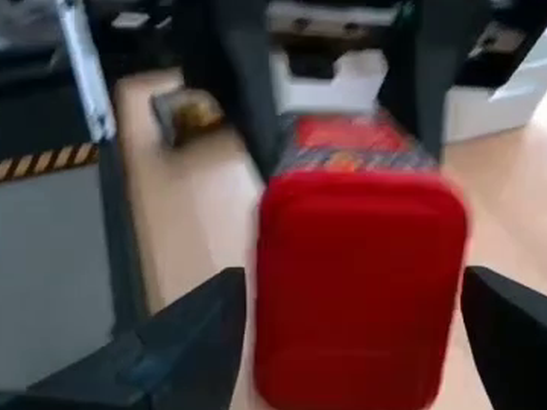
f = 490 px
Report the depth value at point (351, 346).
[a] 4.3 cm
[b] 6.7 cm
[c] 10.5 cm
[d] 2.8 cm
c
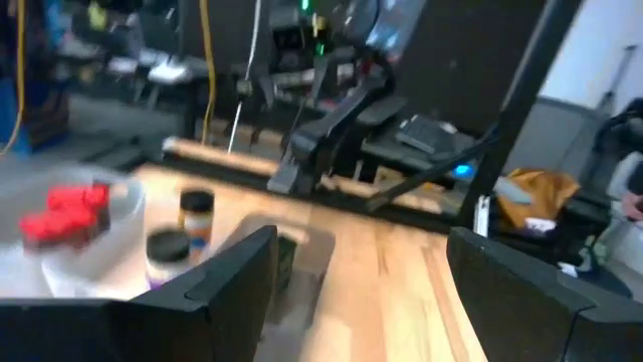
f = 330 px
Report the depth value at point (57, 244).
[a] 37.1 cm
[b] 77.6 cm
a
